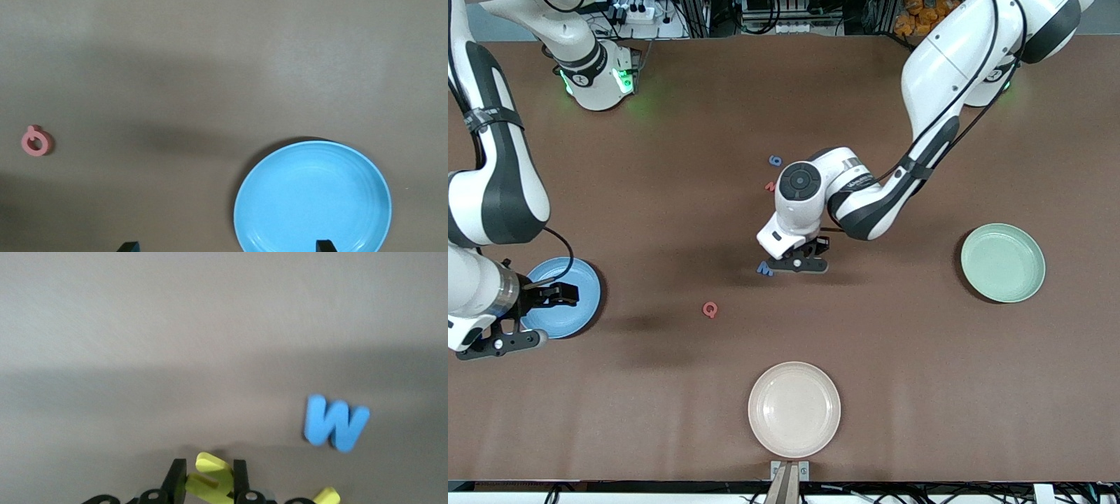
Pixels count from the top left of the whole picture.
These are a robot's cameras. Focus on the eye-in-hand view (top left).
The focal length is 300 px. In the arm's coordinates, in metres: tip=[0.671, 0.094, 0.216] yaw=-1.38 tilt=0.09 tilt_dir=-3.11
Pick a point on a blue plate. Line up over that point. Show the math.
Blue plate: pixel (312, 213)
Where the gripper would land: (240, 147)
Offset right in the picture ≈ 0.094 m
Offset up in the picture ≈ -0.090 m
Picture right, in the arm's axes = (cos(yaw), sin(yaw)) = (cos(-1.38), sin(-1.38)) = (0.190, -0.982)
Picture up, in the arm's axes = (-sin(yaw), cos(yaw)) = (0.982, 0.190)
Move = offset right · picture right + offset up · picture up = 0.094 · (0.190, -0.982) + (-0.090) · (0.982, 0.190) = (-0.071, -0.109) m
Target = tip + move = (0.671, 0.094) + (-0.071, -0.109) = (0.600, -0.015) m
Distance to move = √((-0.071)² + (-0.109)²) = 0.130 m
Already lined up (within 0.02 m)? 0.130 ≥ 0.02, so no
